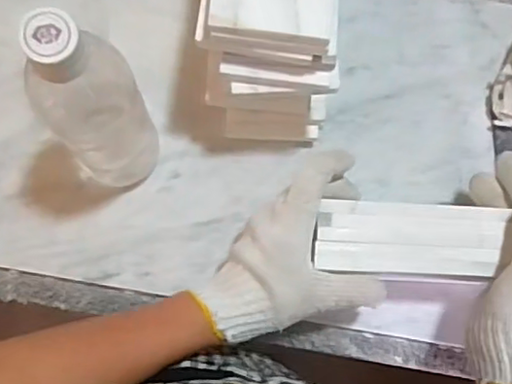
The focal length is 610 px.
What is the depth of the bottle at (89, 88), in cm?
40.6
